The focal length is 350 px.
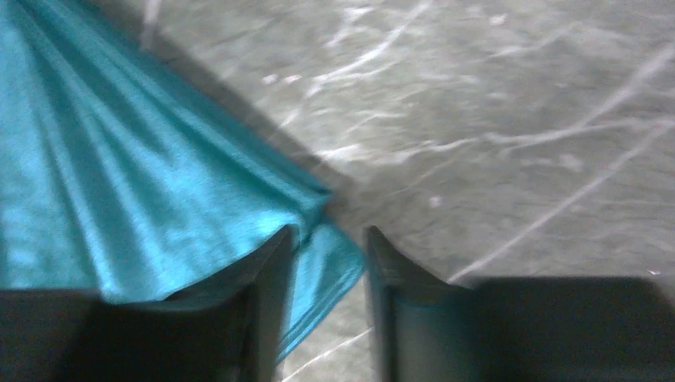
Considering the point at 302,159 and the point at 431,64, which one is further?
the point at 302,159

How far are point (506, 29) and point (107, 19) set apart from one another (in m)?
0.190

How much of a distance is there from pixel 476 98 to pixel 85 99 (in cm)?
19.7

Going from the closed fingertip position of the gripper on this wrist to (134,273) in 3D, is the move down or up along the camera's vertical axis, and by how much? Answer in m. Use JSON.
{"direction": "down", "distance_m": 0.031}

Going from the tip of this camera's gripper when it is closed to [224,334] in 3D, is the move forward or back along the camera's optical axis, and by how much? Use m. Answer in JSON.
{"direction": "back", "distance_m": 0.086}

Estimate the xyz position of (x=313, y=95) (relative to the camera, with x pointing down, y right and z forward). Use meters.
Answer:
(-0.042, -0.014, 0.156)

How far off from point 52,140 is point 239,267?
0.179m

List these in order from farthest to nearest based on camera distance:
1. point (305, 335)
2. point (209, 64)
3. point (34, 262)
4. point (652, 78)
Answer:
1. point (34, 262)
2. point (305, 335)
3. point (209, 64)
4. point (652, 78)

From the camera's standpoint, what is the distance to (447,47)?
0.137 m

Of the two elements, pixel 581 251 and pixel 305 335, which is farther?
pixel 305 335

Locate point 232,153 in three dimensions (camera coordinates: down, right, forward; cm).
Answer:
(-1.7, -5.2, 16.3)

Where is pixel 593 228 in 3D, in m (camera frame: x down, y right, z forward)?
(0.016, 0.101, 0.138)

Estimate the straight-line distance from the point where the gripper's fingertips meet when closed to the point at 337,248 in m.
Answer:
0.020

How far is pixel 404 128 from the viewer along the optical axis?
5.84 inches

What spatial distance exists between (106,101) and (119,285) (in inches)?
4.30

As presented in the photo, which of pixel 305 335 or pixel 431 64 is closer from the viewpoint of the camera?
pixel 431 64

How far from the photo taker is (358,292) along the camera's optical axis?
173 mm

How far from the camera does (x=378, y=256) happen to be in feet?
0.339

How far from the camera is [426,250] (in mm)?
159

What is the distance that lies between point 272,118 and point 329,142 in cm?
3.0

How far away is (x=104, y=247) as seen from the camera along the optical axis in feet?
0.670

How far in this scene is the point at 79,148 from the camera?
0.194m

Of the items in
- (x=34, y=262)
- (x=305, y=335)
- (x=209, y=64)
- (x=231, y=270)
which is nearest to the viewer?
(x=231, y=270)

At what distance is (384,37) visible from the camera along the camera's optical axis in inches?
5.59

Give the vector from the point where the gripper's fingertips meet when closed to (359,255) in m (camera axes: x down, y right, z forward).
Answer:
(0.013, 0.013, 0.017)

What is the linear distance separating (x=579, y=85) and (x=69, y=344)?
15.8cm

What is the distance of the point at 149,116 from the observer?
17.2 centimetres
